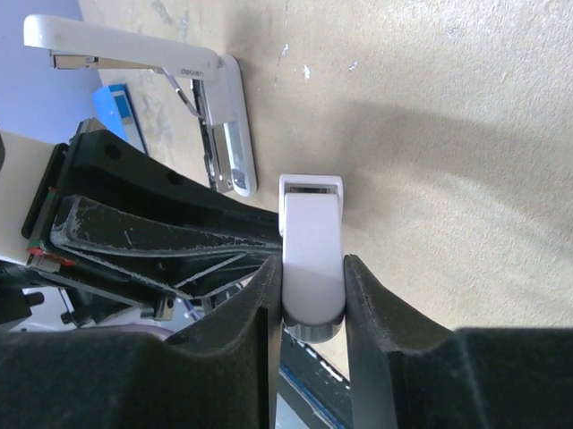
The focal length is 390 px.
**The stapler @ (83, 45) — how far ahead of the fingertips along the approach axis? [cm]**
11.9 cm

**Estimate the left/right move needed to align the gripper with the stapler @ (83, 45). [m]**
0.123 m left

